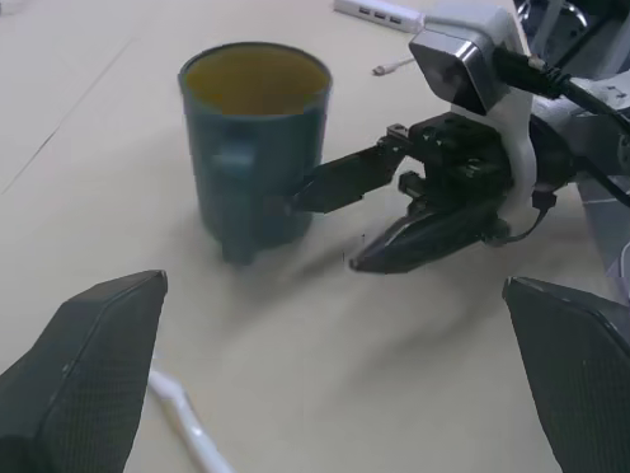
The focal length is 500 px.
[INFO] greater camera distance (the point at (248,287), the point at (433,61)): The point at (248,287)
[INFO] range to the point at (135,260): 306 millimetres
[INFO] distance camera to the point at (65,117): 404 millimetres
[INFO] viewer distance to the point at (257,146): 257 millimetres
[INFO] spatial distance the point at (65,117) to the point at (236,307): 240 millimetres
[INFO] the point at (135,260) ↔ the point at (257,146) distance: 112 millimetres
